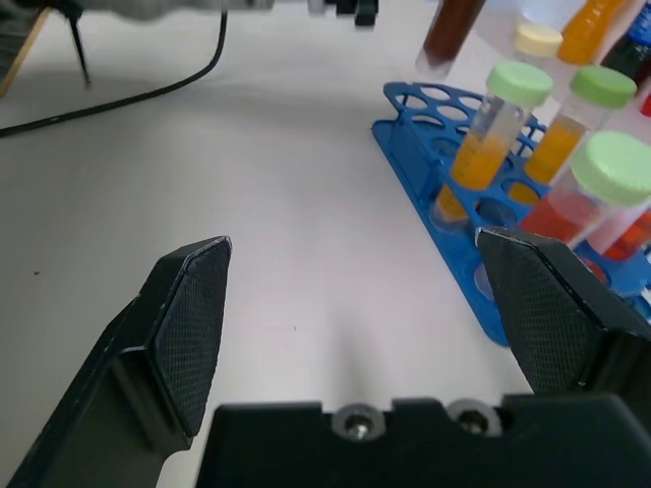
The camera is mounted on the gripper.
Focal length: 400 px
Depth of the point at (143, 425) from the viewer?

0.064 m

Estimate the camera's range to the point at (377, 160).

0.344 m

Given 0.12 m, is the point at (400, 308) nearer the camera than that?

no

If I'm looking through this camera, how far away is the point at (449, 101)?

0.348 m

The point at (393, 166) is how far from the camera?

0.337 m

